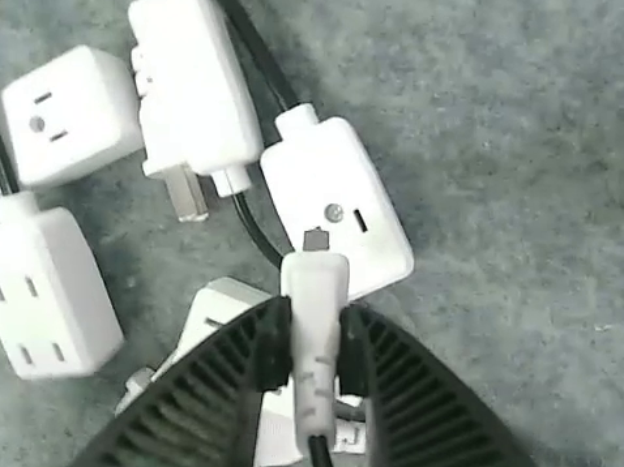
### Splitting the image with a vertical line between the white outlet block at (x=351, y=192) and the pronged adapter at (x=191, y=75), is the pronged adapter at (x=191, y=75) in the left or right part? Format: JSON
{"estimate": "left"}

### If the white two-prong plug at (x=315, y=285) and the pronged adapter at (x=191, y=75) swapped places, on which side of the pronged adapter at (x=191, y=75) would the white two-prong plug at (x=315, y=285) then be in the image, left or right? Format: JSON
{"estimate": "left"}

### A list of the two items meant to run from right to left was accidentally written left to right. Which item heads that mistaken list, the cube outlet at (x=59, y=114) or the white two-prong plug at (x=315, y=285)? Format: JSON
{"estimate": "the cube outlet"}

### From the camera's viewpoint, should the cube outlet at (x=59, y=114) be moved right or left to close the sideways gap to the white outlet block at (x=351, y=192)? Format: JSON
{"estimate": "right"}

